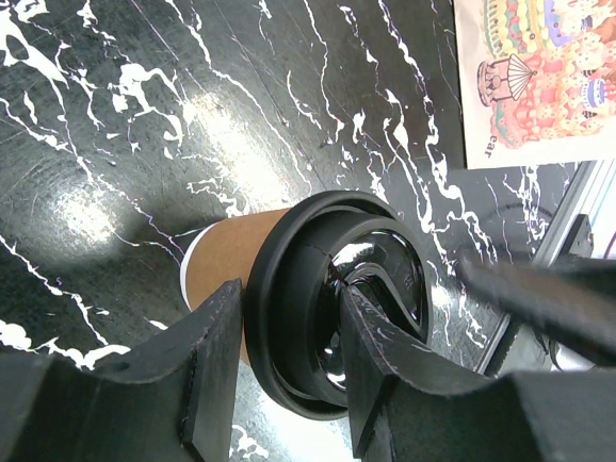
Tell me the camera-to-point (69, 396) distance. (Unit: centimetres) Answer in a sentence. From the lens, point (69, 396) is about 3.7 centimetres away.
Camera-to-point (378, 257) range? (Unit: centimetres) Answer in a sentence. Seen from the camera, point (378, 257) lies at a depth of 15.6 centimetres.
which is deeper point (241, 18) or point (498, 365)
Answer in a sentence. Between point (241, 18) and point (498, 365), the object deeper in the scene is point (498, 365).
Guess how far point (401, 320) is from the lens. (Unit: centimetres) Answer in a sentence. The estimated depth of point (401, 320) from the camera is 16.6 centimetres.
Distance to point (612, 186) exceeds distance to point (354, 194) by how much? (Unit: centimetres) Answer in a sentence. Measured from the camera, point (612, 186) sits behind point (354, 194) by 51.9 centimetres.
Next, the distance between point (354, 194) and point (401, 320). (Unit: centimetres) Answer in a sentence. As the crow flies, point (354, 194) to point (401, 320) is 5.4 centimetres.
